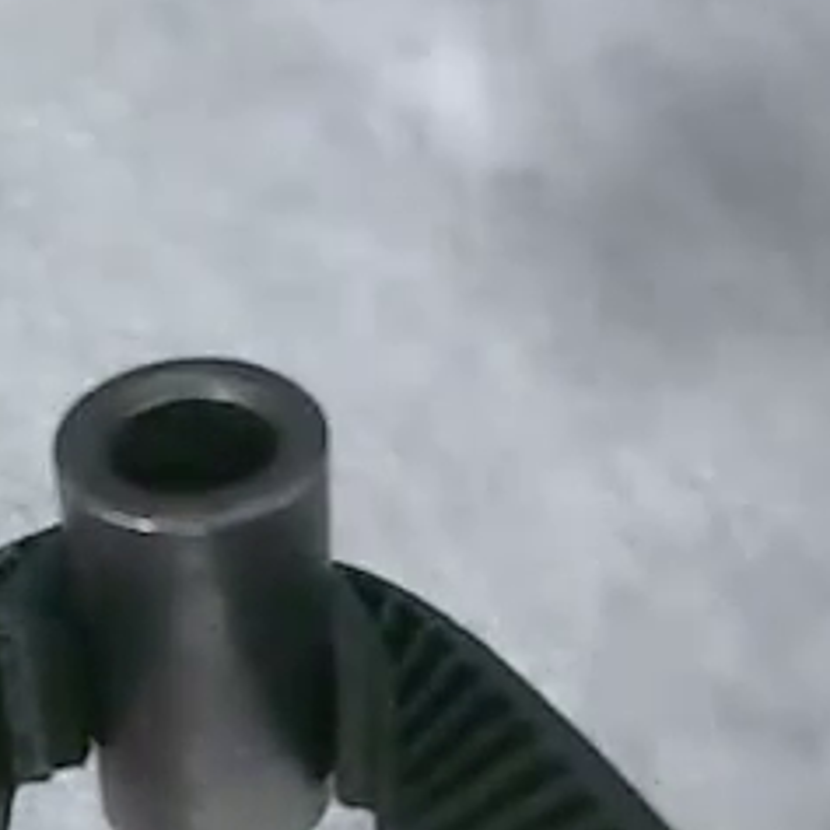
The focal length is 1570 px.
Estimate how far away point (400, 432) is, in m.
0.206
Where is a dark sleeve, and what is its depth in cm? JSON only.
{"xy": [194, 618], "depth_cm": 11.3}
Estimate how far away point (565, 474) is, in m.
0.209
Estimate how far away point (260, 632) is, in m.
0.116
